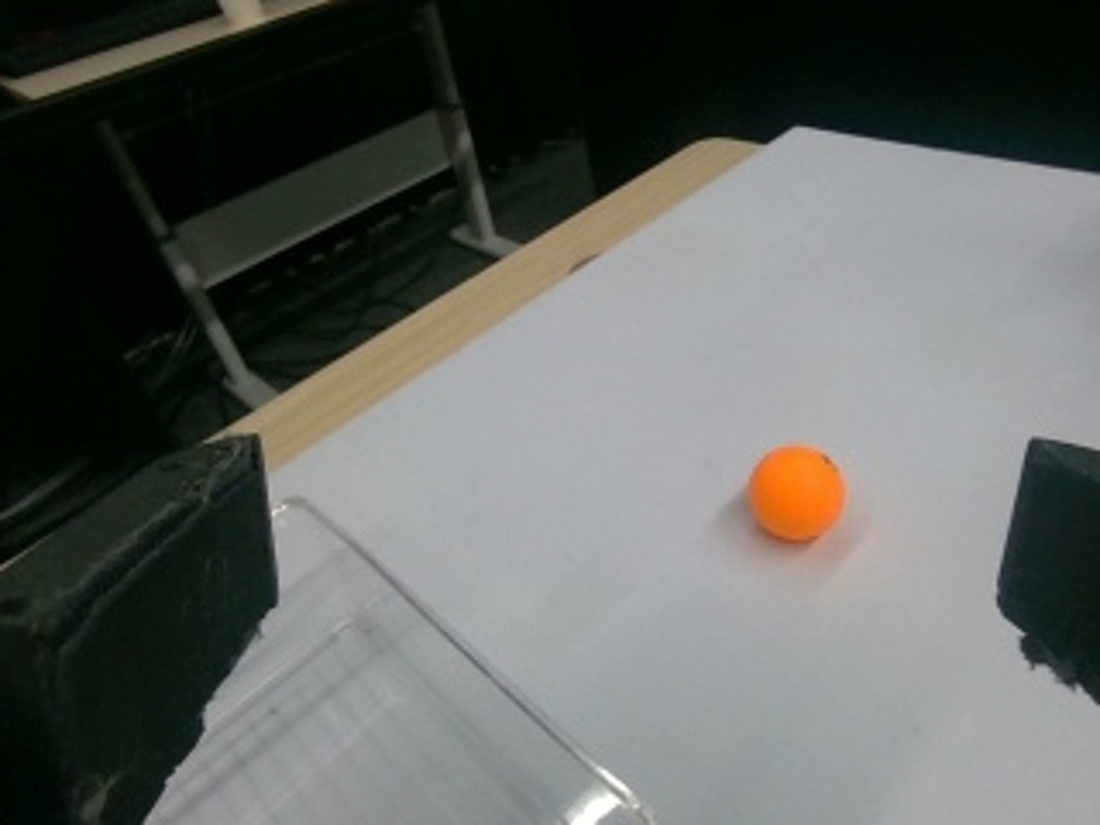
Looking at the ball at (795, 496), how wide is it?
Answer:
around 42mm
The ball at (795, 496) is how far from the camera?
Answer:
around 310mm
